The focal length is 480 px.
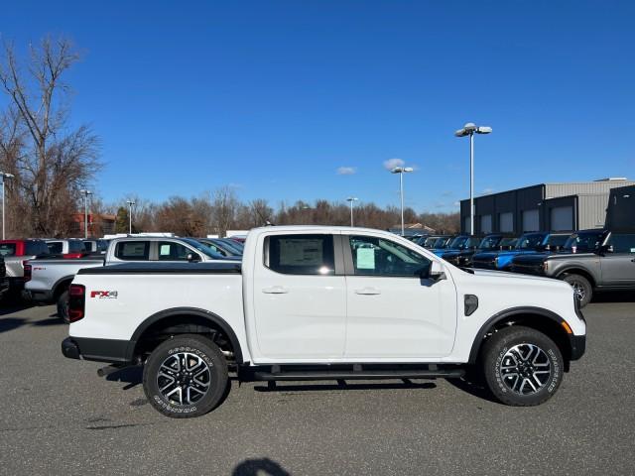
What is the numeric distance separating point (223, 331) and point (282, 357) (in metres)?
0.66

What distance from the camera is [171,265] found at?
5730mm

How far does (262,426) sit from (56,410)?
87.9 inches

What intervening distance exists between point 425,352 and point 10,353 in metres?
6.39

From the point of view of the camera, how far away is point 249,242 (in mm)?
4922

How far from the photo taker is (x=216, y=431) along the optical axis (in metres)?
4.39

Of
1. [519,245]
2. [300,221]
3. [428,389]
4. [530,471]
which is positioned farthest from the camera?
[300,221]

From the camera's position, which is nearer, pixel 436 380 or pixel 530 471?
pixel 530 471

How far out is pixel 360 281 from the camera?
4.78 metres

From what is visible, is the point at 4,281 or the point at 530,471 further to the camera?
the point at 4,281

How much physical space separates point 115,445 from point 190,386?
0.84 m

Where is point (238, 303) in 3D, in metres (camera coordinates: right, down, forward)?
(-0.78, 0.65, 4.74)

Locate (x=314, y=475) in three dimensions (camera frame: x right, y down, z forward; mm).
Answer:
(-26, 1773, 3574)

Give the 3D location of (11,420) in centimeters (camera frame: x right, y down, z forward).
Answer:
(-298, 178, 466)

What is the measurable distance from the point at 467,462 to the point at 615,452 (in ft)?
4.04

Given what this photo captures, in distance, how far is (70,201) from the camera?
39.6 metres

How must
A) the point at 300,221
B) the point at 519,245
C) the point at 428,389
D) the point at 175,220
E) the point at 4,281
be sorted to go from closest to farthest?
the point at 428,389 < the point at 4,281 < the point at 519,245 < the point at 300,221 < the point at 175,220

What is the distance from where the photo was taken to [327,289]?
15.5 ft

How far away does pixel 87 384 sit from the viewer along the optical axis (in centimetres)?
579

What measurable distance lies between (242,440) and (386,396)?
1.78 m

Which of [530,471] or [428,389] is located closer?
[530,471]

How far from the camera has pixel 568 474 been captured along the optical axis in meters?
3.54

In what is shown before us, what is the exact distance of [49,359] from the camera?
22.9 feet
